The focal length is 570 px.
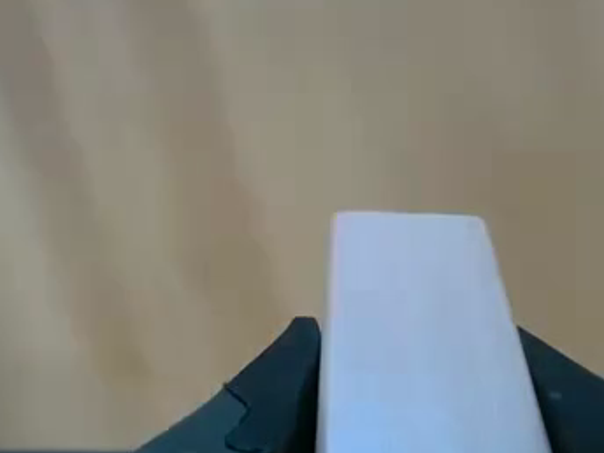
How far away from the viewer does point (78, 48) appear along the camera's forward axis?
0.350m

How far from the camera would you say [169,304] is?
356mm

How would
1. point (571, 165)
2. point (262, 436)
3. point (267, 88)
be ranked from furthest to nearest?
1. point (267, 88)
2. point (571, 165)
3. point (262, 436)

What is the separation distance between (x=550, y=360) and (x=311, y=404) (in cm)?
3.6

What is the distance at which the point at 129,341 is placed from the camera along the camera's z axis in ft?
1.203

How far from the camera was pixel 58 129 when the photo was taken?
0.360 metres

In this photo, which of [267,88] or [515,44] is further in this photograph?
[267,88]

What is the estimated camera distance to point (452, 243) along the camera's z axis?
0.097m

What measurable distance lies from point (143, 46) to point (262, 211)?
117 millimetres

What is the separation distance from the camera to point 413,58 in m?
0.299

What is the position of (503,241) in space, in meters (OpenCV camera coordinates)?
(0.109, 0.008, 0.298)

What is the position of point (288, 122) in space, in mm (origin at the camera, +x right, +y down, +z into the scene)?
(-6, -58, 322)

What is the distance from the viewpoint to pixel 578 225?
286mm

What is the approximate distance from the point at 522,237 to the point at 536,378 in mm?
235

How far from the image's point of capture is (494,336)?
79mm

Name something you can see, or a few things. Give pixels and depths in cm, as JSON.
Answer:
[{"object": "pale wood block", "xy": [413, 301], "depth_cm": 8.6}]

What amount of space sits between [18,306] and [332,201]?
0.221m

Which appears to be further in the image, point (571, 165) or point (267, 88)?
point (267, 88)
